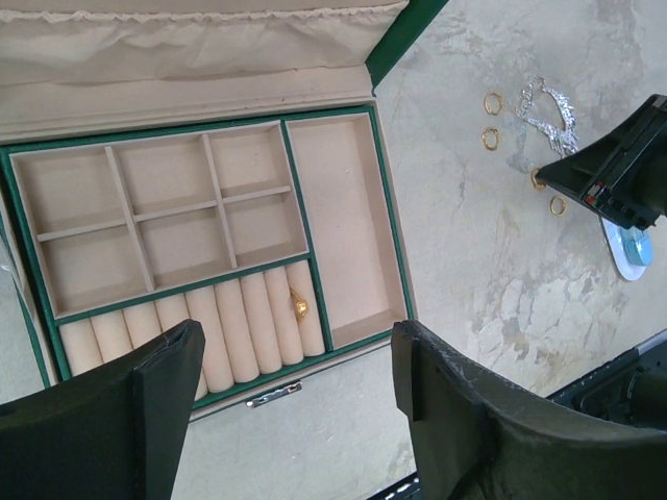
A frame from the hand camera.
depth reading for the spot at (49, 405): 7.5 cm
the spot at (10, 356) vs the spot at (516, 426) depth delta: 18.9 cm
more distant: the spot at (399, 279) or the spot at (546, 92): The spot at (546, 92)
spatial distance the spot at (225, 334) to the spot at (373, 25): 19.7 cm
the spot at (373, 25) depth (from camera): 25.5 cm
